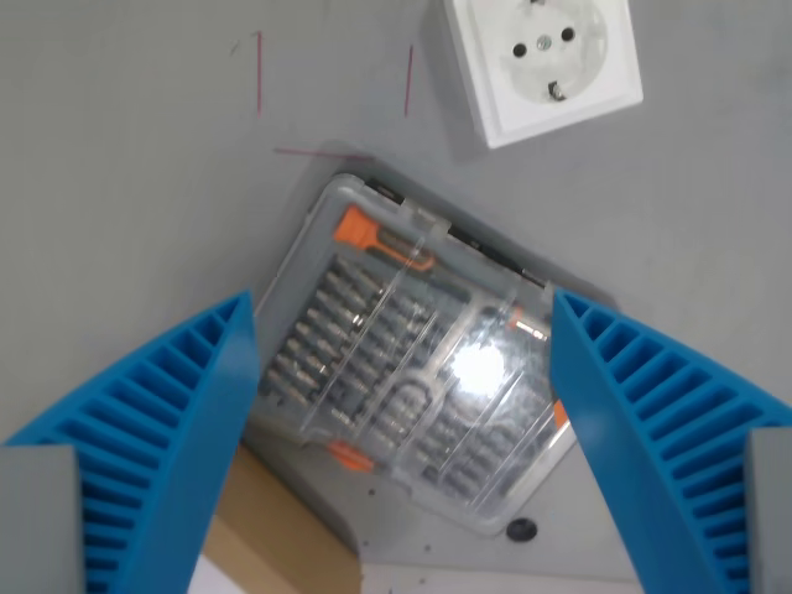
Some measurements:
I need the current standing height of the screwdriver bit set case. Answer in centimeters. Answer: 2.2
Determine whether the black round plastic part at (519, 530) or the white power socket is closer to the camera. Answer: white power socket
